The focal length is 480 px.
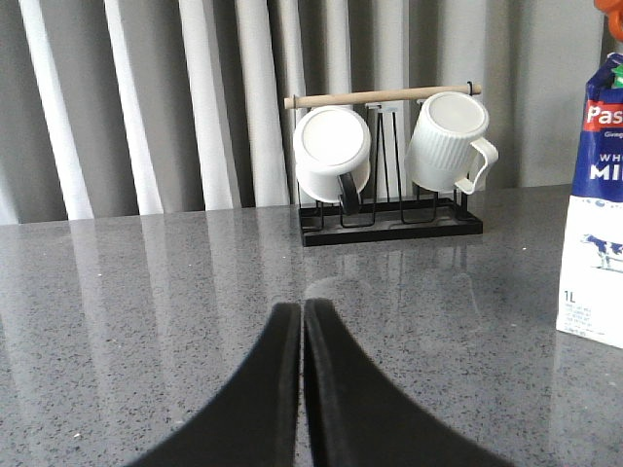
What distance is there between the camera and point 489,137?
2.566 ft

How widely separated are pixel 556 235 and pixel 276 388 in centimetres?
58.2

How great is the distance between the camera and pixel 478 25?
2.353ft

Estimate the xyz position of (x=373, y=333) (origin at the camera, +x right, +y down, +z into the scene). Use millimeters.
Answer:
(50, 98, 386)

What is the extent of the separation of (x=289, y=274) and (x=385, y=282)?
0.341 ft

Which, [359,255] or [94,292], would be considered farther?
[359,255]

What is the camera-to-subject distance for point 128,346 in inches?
15.42

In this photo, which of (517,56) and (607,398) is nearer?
(607,398)

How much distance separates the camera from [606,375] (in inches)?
12.46

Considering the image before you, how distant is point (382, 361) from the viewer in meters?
0.348

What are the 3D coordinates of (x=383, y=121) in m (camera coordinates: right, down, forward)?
(0.094, -0.120, 0.632)

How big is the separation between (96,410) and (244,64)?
0.555m

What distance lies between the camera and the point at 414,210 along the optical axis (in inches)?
27.40

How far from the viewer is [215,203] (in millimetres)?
795

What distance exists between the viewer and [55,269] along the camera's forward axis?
572mm

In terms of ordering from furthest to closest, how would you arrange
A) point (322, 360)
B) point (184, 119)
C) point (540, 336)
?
point (184, 119), point (540, 336), point (322, 360)

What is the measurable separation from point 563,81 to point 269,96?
1.517ft

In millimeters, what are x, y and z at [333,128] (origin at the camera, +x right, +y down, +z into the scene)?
(24, -93, 535)

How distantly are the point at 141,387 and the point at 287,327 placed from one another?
0.933 ft

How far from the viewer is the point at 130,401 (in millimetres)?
324

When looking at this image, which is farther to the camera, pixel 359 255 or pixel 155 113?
pixel 155 113

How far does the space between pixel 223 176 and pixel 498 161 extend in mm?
460

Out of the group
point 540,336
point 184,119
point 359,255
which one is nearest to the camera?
point 540,336
